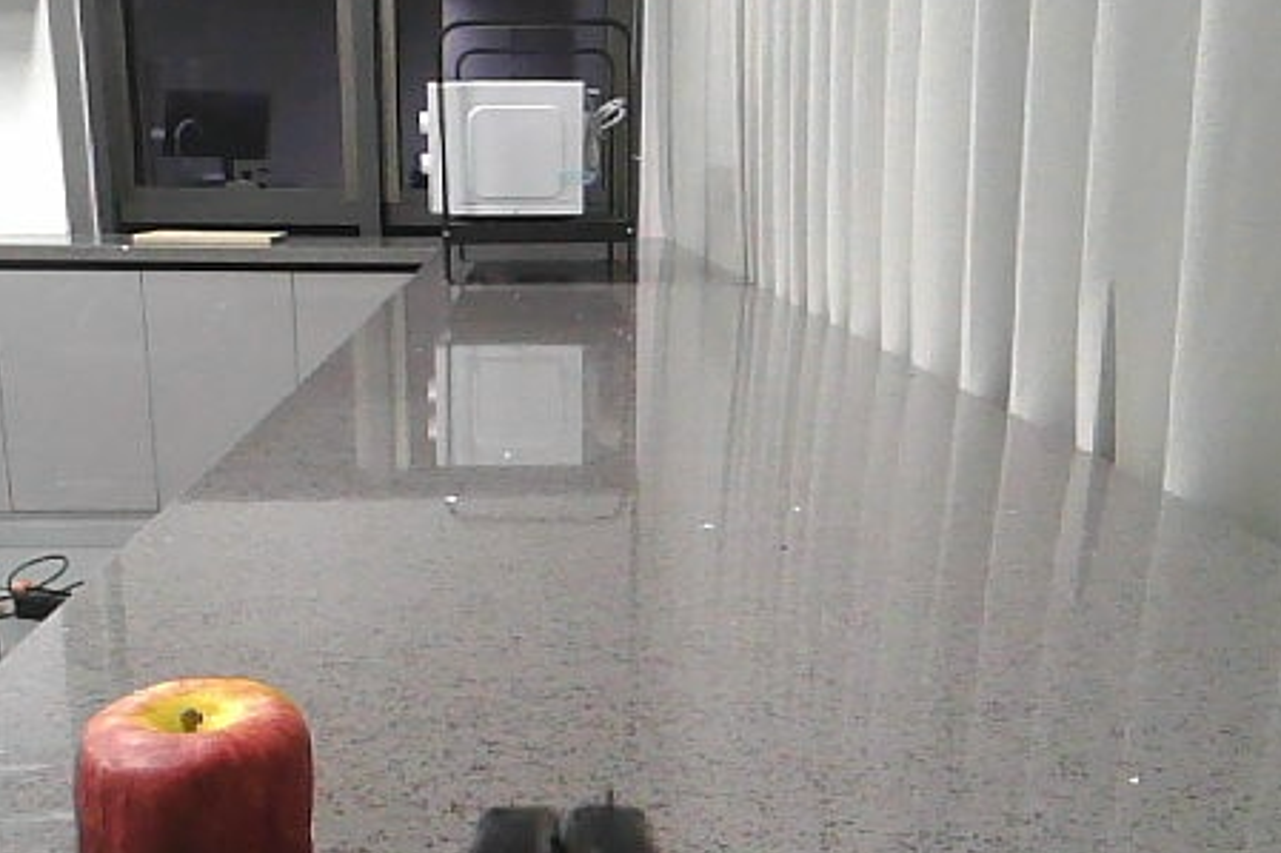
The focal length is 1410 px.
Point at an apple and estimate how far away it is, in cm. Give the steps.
Pixel: (198, 765)
Edge pixels: (78, 815), (309, 815)
Size in pixels = 309 - 78 = 231 px
True size ≈ 6.0 cm
Distance from the camera = focal length · true size / size in pixels = 1410 · 6.0 / 231 = 36.6 cm
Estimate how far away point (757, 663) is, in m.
0.617
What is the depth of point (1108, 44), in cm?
105.8
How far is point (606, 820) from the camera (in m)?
0.119
